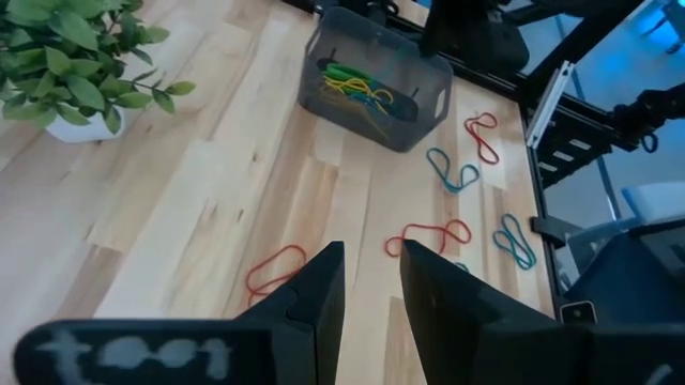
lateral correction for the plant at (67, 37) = Left.
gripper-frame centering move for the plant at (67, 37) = Left: 0.20 metres / up: 0.08 metres.
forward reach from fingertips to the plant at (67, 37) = 0.17 metres.
